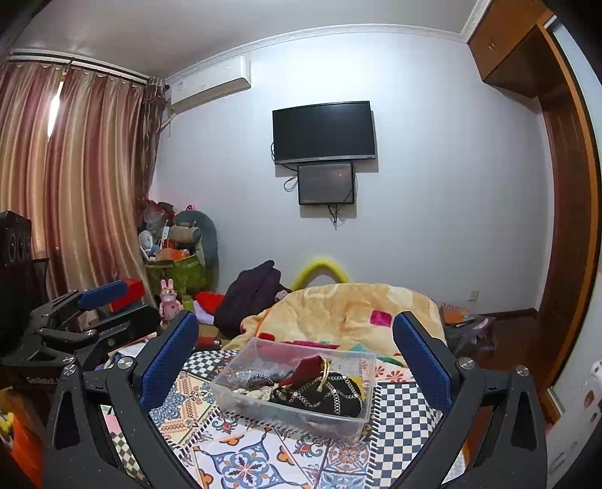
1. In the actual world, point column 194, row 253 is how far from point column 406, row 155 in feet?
6.0ft.
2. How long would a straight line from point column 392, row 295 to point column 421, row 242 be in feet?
2.7ft.
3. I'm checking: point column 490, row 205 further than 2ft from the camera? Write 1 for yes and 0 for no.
1
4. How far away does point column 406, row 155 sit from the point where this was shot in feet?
4.6ft.
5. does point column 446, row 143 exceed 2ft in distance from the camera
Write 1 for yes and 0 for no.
1
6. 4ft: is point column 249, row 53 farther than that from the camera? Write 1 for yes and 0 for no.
1
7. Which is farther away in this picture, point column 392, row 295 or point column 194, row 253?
Point column 194, row 253.
